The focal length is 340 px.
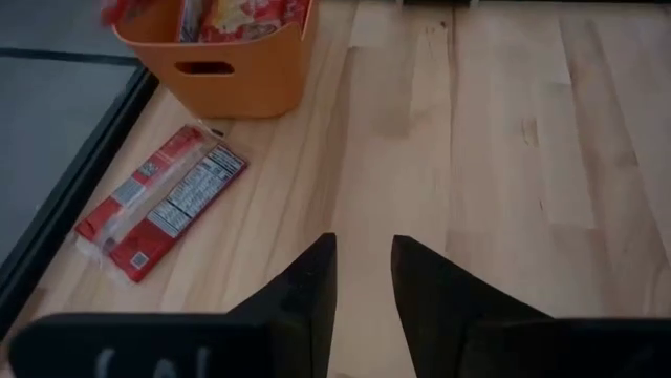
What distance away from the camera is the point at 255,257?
0.324 metres

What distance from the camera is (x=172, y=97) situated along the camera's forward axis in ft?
1.460

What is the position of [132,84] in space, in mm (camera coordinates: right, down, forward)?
(-267, -140, 438)

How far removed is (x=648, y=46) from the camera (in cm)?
42.6

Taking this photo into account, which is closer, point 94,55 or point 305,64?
point 305,64

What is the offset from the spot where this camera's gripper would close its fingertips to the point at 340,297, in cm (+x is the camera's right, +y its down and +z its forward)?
(-0.8, 7.3, 18.8)

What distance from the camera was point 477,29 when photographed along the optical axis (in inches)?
18.42

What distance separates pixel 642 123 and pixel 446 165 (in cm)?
22.4

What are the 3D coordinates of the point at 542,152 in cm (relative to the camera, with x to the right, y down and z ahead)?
(21.8, -4.2, 35.9)

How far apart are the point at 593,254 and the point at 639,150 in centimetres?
14.0

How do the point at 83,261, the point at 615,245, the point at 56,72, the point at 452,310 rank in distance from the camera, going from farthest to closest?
the point at 56,72, the point at 83,261, the point at 615,245, the point at 452,310

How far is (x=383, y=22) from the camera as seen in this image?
0.490 m

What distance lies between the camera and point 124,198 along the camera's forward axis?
35.1 cm

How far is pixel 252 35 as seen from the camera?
35.7 cm

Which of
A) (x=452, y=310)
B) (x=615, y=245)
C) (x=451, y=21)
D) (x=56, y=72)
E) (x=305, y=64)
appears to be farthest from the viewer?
(x=56, y=72)

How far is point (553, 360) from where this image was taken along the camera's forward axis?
0.131ft

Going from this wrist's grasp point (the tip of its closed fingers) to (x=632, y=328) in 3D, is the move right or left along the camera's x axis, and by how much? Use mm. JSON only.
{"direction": "right", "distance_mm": 21}

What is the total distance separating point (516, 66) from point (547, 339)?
46.8cm

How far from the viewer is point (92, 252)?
33.3 cm

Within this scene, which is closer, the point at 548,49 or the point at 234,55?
the point at 234,55

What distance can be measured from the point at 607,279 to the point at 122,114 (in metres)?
0.537

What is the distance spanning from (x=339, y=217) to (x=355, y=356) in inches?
4.97

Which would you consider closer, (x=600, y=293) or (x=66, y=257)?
(x=600, y=293)

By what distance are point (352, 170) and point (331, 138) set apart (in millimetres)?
51

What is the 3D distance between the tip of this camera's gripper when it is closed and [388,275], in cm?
20.5

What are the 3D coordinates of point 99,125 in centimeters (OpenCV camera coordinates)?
(-29.0, -8.1, 40.8)

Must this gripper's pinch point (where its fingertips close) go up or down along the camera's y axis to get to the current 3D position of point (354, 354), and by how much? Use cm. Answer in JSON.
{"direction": "down", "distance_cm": 11.1}
